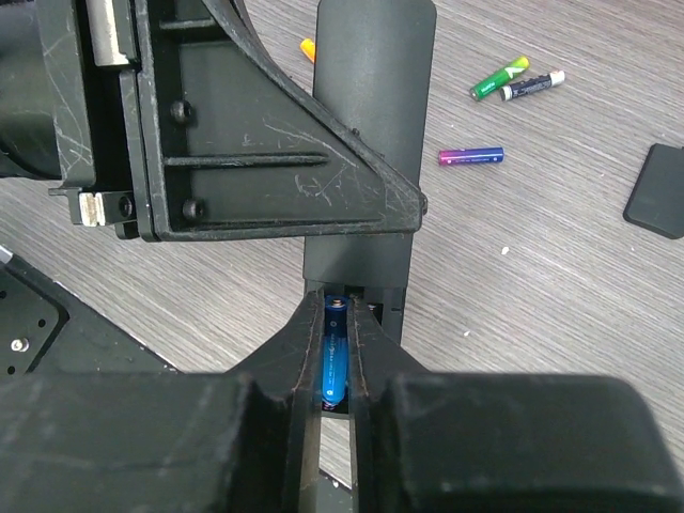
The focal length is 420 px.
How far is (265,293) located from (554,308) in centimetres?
19.5

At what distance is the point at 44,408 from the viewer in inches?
1.29

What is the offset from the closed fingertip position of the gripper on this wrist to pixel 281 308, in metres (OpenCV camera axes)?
(-0.041, 0.019, 0.144)

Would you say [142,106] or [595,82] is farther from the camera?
[595,82]

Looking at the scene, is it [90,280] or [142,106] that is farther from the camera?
[90,280]

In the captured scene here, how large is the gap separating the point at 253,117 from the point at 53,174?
3.03 inches

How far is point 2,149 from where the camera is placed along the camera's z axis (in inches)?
5.25

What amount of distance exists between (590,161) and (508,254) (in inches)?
3.37

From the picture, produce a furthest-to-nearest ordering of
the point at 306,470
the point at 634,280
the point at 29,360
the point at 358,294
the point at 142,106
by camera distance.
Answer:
the point at 29,360
the point at 634,280
the point at 358,294
the point at 142,106
the point at 306,470

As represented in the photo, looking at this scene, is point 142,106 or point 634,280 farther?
point 634,280

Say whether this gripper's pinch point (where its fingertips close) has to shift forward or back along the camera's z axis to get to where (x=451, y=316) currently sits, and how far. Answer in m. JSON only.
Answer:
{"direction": "forward", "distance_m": 0.131}

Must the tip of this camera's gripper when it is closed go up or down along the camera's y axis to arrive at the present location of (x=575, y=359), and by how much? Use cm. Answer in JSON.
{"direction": "down", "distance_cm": 4.9}

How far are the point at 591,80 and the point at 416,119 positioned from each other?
0.750 feet

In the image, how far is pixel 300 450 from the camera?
71 mm

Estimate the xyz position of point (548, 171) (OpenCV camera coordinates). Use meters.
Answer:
(0.141, -0.058, 0.285)

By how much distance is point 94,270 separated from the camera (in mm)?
313

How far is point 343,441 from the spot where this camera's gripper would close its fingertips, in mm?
167

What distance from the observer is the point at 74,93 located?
0.366 ft

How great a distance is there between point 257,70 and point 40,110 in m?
0.07

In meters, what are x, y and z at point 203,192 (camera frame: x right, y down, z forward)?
(-0.045, -0.020, 0.135)

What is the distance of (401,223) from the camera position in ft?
0.43

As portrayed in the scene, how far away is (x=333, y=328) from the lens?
0.463ft

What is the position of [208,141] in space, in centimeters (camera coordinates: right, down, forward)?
(-4.2, -3.6, 13.1)

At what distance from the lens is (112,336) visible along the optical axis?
304 millimetres

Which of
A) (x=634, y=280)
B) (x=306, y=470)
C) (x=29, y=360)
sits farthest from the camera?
(x=29, y=360)

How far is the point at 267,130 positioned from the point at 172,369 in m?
0.23

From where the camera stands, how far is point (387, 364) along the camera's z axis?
87 millimetres
